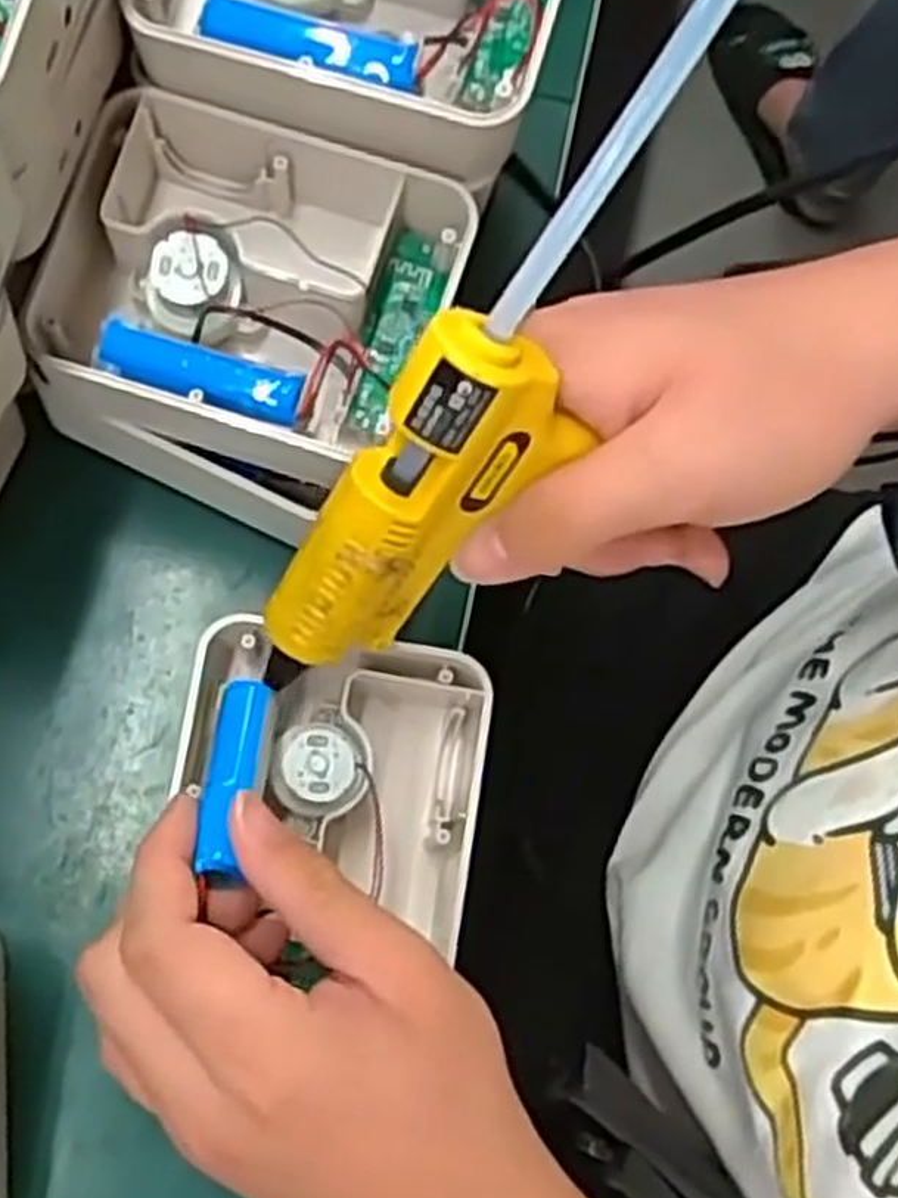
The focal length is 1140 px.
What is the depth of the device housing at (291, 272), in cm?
37.6
